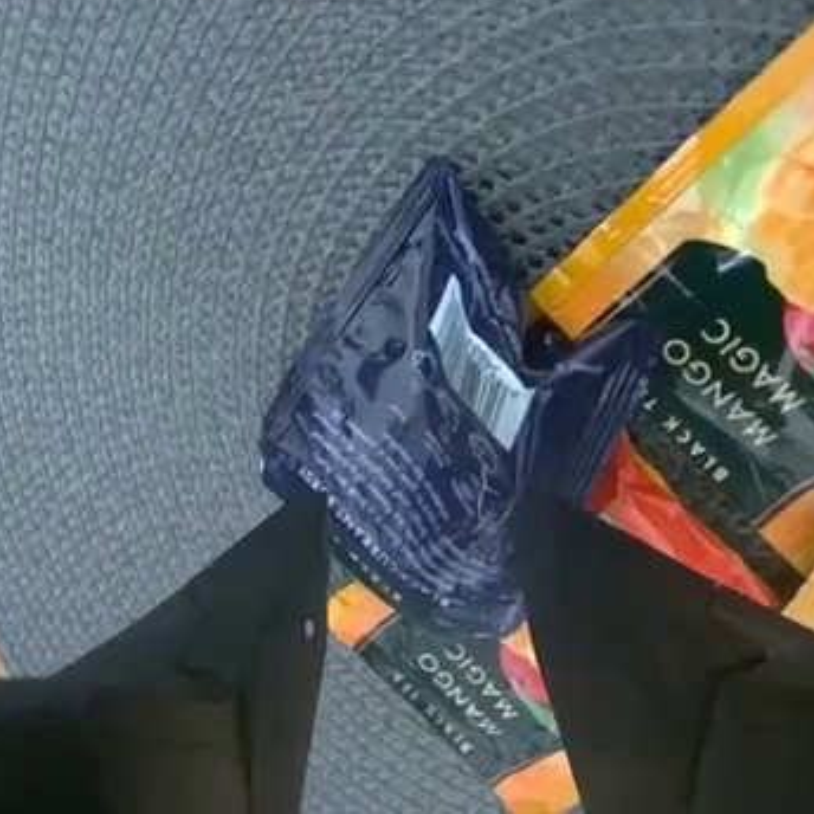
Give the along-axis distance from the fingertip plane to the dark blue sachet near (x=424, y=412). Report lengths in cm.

2.6

